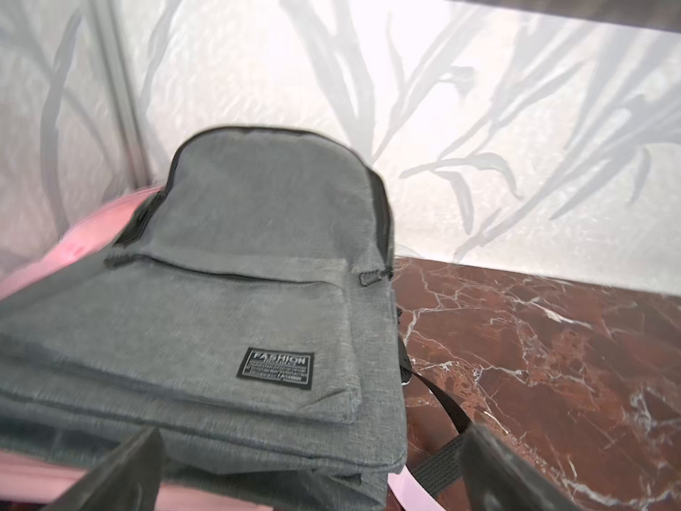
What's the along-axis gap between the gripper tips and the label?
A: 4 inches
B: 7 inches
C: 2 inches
A

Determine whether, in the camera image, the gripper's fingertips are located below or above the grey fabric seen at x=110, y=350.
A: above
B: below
B

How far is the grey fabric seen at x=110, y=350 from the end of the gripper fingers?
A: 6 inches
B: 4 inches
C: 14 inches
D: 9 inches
A

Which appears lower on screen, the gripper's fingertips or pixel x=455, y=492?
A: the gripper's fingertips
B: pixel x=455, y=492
B

